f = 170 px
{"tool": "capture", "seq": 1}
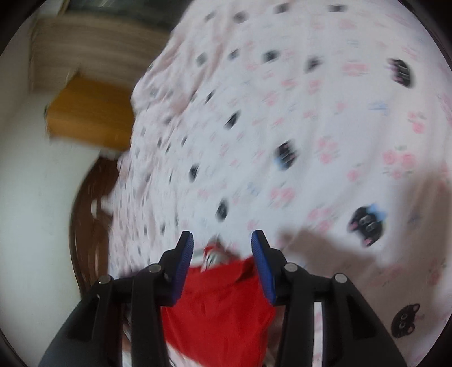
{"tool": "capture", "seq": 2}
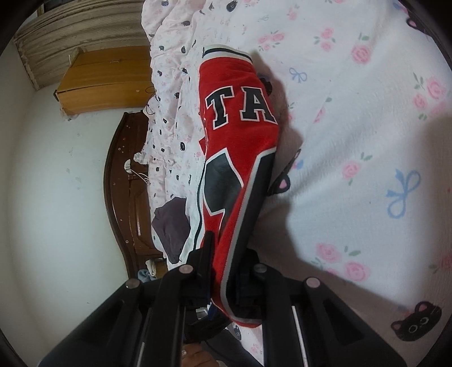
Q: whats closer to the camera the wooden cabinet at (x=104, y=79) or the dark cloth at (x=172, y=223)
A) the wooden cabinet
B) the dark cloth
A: B)
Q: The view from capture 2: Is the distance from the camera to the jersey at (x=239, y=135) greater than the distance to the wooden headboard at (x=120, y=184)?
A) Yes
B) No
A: B)
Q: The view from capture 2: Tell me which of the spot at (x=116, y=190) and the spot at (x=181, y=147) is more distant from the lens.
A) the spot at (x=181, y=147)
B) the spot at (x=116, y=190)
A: B)
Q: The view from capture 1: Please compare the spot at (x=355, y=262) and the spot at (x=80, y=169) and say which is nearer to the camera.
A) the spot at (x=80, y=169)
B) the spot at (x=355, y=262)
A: B)
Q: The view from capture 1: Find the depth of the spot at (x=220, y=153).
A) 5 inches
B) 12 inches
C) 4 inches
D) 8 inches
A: B)
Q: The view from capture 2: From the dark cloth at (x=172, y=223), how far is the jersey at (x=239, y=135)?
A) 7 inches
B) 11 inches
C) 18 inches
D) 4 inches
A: C)
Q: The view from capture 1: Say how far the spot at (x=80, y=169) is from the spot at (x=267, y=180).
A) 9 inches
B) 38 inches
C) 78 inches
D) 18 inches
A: C)
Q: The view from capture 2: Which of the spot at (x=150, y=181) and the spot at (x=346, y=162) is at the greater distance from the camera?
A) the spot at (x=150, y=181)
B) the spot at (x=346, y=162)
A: A)
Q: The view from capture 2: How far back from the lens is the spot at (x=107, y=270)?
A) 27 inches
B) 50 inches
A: B)
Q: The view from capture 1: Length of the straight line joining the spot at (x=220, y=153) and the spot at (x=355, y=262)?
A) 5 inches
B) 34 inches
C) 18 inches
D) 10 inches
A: D)
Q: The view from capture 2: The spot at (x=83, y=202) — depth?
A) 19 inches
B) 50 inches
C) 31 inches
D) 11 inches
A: B)
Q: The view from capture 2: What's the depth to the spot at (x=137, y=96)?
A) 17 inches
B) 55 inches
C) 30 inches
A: B)
